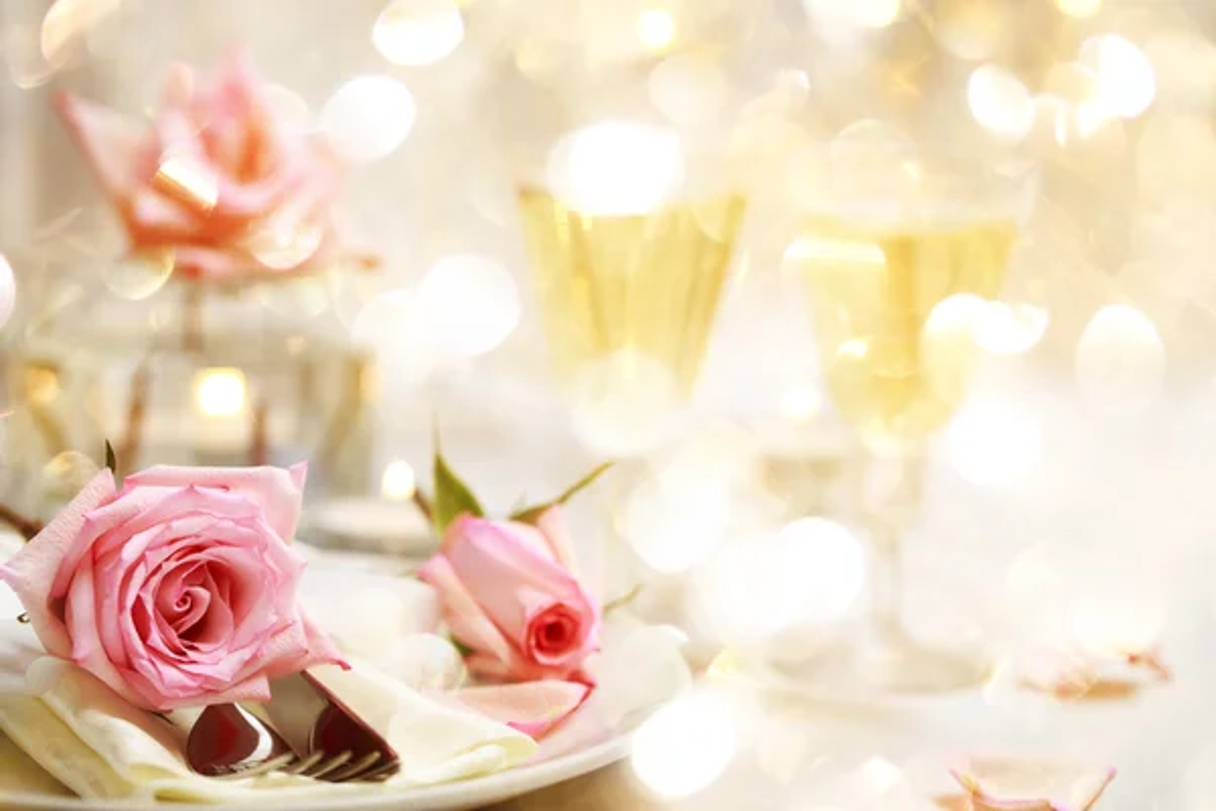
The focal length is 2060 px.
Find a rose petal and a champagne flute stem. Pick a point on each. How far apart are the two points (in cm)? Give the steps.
Rose petal: at (240, 481), depth ~ 43.7 cm
Champagne flute stem: at (890, 534), depth ~ 64.3 cm
Gap across the image ~ 16.8 cm
Depth gap = 64.3 - 43.7 = 20.6 cm
Distance = sqrt(gap across the image**2 + depth gap**2) = sqrt(16.8**2 + 20.6**2) = 26.6 cm
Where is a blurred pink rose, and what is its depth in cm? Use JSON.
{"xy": [213, 179], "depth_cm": 64.1}
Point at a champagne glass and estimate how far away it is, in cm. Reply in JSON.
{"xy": [900, 361], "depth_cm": 63.3}
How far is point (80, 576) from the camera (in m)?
0.420
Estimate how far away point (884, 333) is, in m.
0.630
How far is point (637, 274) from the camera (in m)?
0.637
